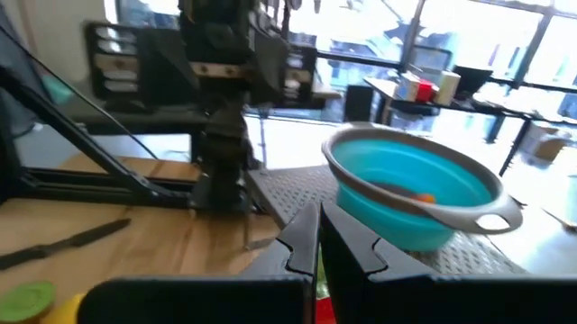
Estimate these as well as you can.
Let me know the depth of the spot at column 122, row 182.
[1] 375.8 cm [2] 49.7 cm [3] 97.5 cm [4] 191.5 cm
2
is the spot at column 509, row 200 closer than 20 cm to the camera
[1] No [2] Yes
1
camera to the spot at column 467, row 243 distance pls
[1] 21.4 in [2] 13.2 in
2
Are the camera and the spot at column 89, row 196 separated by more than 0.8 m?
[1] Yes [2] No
2
